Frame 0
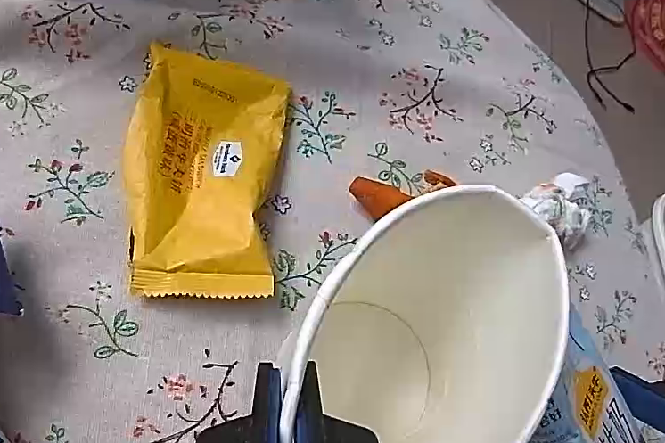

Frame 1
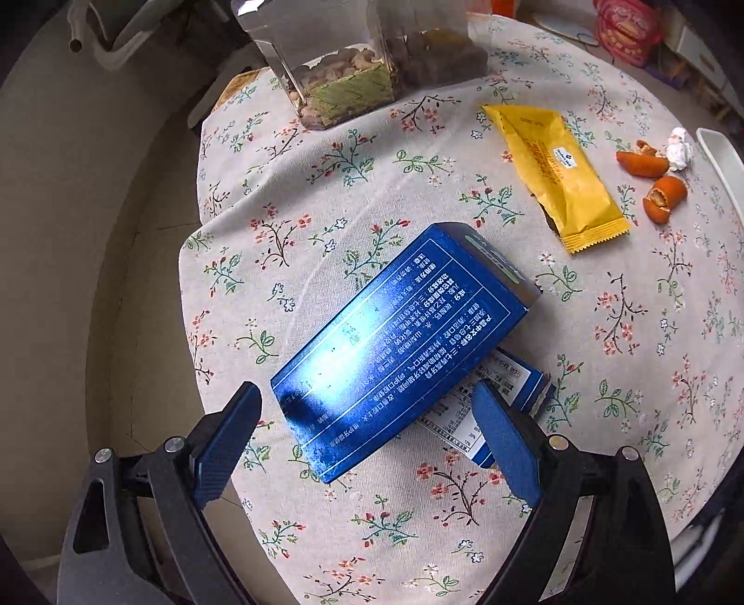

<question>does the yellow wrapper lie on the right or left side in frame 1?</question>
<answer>right</answer>
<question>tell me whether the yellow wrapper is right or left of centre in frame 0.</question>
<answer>left</answer>
